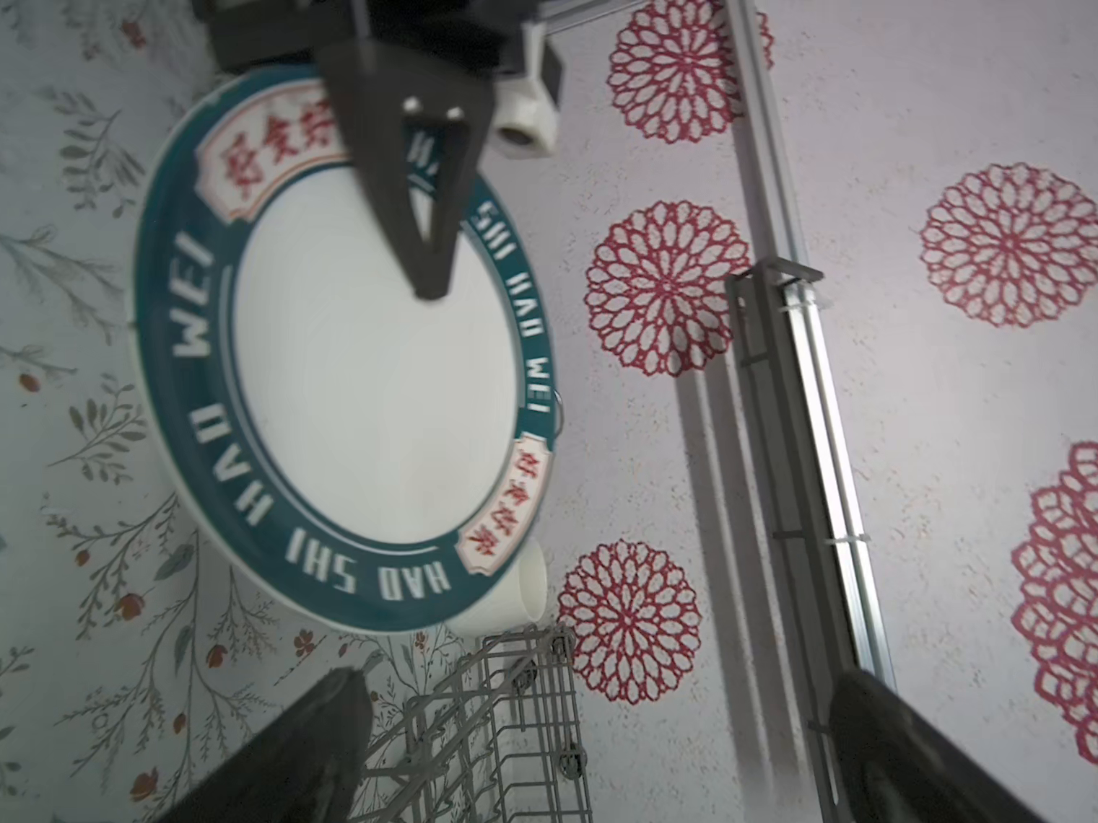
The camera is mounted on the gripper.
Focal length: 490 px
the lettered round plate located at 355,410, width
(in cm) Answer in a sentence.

The true width of the lettered round plate located at 355,410 is 16.1 cm.

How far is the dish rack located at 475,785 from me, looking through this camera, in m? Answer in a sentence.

The camera is separated from the dish rack located at 475,785 by 0.493 m.

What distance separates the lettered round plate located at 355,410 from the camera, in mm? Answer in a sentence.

From where the picture was taken, the lettered round plate located at 355,410 is about 180 mm away.

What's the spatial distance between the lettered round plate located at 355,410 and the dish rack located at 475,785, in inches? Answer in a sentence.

The Euclidean distance from the lettered round plate located at 355,410 to the dish rack located at 475,785 measures 18.5 in.

